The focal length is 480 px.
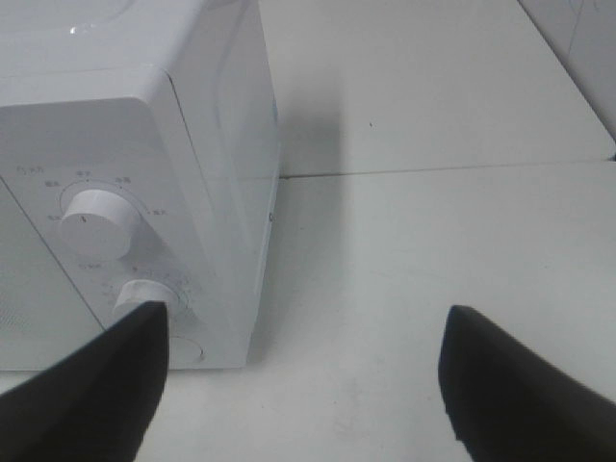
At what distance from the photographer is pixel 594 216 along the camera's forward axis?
46.7 centimetres

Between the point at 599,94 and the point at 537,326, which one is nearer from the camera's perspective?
the point at 537,326

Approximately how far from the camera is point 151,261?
0.29 metres

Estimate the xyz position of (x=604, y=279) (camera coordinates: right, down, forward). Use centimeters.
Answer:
(25.2, 5.6, 41.3)

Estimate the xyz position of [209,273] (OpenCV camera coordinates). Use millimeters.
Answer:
(-61, 37, 297)

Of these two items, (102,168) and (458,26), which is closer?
(102,168)

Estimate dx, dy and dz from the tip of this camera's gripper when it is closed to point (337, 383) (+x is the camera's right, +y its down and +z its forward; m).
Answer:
(0.022, 0.099, 0.249)

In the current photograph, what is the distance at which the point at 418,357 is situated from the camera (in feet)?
1.24

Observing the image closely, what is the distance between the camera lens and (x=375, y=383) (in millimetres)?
366

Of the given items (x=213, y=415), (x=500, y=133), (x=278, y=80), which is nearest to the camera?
(x=213, y=415)

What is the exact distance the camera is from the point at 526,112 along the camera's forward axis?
0.60 m

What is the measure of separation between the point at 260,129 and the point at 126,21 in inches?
7.32

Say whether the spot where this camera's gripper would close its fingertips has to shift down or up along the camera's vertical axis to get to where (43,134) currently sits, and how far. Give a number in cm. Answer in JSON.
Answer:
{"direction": "up", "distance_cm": 6.9}

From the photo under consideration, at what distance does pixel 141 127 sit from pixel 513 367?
19.1 cm

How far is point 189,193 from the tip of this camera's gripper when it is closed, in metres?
0.16

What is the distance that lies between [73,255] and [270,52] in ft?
1.90

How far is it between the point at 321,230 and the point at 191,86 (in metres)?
0.25

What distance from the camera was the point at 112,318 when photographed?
33.2 centimetres

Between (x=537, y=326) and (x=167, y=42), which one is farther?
(x=537, y=326)

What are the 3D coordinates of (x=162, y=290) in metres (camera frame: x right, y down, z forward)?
(-0.091, 0.048, 0.302)

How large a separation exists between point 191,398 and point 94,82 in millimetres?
251

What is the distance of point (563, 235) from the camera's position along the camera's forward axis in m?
0.45

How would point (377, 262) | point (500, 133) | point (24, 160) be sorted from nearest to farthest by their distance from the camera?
point (24, 160)
point (377, 262)
point (500, 133)

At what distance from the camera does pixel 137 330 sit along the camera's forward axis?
9.7 centimetres

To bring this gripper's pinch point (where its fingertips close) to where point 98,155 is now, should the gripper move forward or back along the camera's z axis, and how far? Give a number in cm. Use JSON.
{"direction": "forward", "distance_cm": 11.6}

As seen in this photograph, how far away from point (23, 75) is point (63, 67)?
0.065 ft

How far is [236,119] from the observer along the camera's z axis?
0.37 meters
